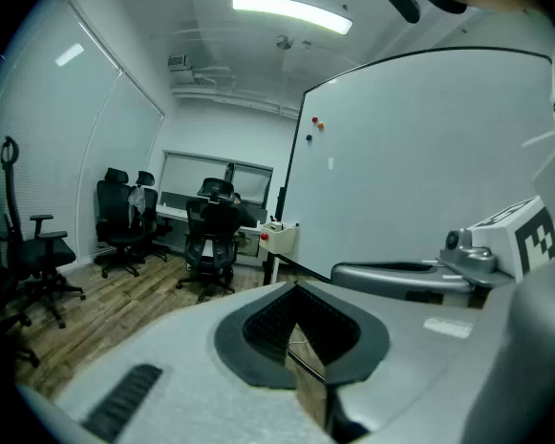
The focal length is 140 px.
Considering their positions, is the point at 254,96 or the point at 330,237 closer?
the point at 330,237

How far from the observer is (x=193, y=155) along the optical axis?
2320mm

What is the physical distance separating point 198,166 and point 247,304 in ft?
9.791

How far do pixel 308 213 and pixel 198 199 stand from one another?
1.118m

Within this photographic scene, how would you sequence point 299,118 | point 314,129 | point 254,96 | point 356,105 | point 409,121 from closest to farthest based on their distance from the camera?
1. point 409,121
2. point 356,105
3. point 314,129
4. point 299,118
5. point 254,96

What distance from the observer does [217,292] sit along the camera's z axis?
1.564 m

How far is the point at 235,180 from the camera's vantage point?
264.7 centimetres

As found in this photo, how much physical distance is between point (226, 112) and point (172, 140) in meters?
1.162

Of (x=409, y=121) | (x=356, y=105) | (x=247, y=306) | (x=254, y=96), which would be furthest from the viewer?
(x=254, y=96)

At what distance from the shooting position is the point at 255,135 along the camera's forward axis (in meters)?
2.366

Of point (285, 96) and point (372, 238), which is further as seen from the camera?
point (285, 96)

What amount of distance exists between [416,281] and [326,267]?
42.4 cm

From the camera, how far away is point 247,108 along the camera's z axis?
7.420 ft

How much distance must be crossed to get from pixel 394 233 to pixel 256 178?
2637mm

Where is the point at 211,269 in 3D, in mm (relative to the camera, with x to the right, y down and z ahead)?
(-645, 470, 1333)

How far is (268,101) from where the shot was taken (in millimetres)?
1974

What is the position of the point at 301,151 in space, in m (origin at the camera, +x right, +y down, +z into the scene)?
(0.107, -0.327, 0.610)

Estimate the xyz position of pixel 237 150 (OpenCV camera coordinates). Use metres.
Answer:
(-0.739, -1.275, 2.373)

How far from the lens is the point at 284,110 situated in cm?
210.7

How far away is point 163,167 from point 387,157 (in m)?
3.357

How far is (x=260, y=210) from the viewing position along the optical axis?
96.69 inches

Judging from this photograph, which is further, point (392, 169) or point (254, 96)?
point (254, 96)

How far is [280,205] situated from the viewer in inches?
26.92
